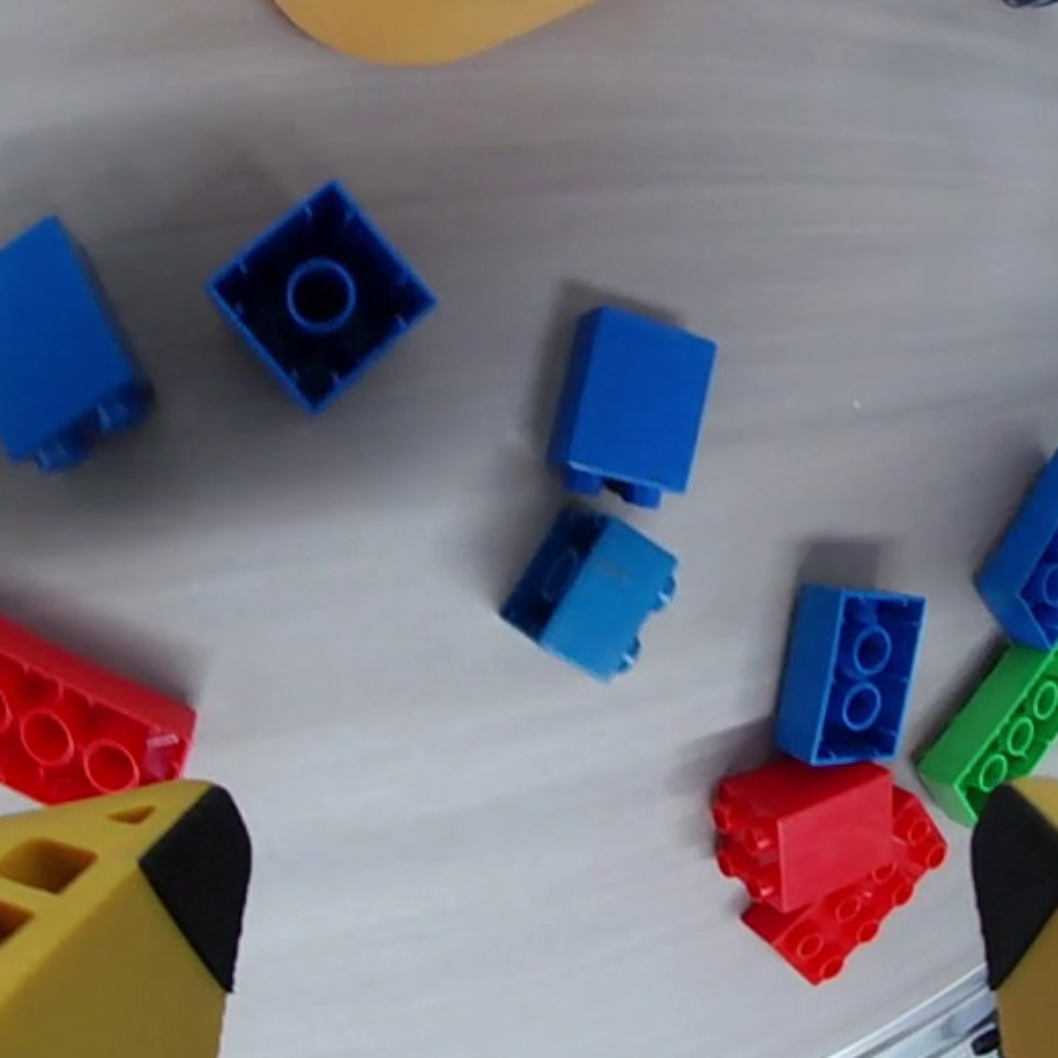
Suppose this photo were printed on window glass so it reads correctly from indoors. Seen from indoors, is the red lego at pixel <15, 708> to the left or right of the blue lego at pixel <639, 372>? Left
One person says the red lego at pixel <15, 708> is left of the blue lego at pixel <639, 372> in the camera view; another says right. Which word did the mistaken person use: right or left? Right
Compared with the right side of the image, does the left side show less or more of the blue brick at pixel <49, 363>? More
